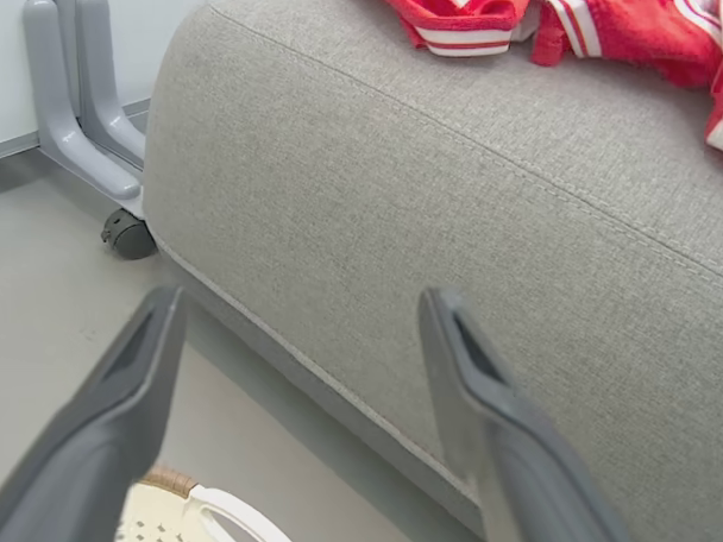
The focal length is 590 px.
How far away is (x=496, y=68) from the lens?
37.7 cm

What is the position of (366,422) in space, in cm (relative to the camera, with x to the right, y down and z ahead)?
(0.4, 11.8, 45.8)

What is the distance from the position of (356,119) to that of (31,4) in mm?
441

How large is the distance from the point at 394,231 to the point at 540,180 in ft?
0.282

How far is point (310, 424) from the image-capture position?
1.811ft

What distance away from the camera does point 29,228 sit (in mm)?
642

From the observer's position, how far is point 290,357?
1.567ft

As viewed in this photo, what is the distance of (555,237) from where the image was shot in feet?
1.068

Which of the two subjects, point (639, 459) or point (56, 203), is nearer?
point (639, 459)

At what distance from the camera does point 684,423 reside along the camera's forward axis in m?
0.312

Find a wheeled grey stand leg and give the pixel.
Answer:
[83,65]

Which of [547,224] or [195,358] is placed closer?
[547,224]

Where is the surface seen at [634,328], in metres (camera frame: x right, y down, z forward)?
(0.137, 0.029, 0.314)

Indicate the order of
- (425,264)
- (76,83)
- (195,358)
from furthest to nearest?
(76,83) > (195,358) > (425,264)

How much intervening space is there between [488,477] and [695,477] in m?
0.293

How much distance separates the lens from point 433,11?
1.230ft

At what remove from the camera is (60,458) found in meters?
0.066

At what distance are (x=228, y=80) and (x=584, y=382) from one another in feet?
0.985
